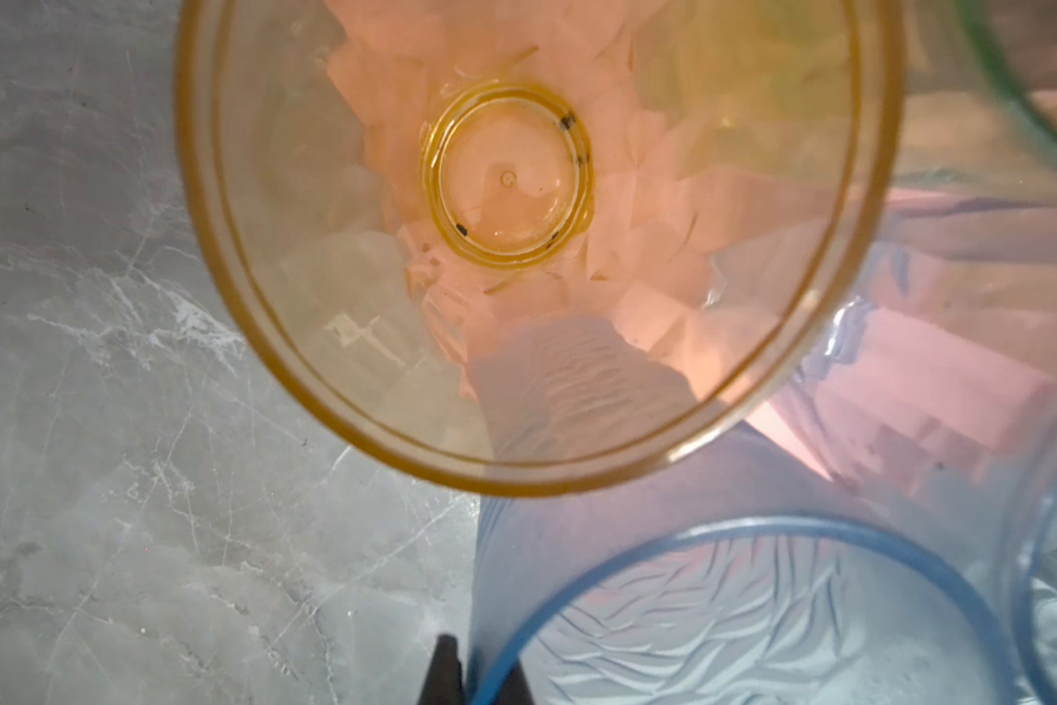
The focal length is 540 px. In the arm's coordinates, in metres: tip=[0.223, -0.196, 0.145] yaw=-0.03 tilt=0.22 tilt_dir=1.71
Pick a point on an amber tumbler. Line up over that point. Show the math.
Amber tumbler: pixel (536, 183)
Going straight down, the gripper lands at: (490, 408)
Gap right in the image ≈ 0.017 m
Gap up in the image ≈ 0.083 m
Image right, in the arm's axes = (cos(yaw), sin(yaw)) = (cos(-0.03), sin(-0.03)) = (1.000, -0.030)
Image up, in the arm's axes = (-sin(yaw), cos(yaw)) = (0.030, 1.000)
Move = gap right * image right + gap up * image up = 0.017 * (1.000, -0.030) + 0.083 * (0.030, 1.000) = (0.019, 0.082) m
Goal = tip + move = (0.223, -0.196) + (0.019, 0.082) = (0.242, -0.114) m
Length of the move = sqrt(0.019^2 + 0.082^2) = 0.084 m
Lined up already (within 0.02 m)? 0.084 >= 0.02, so no
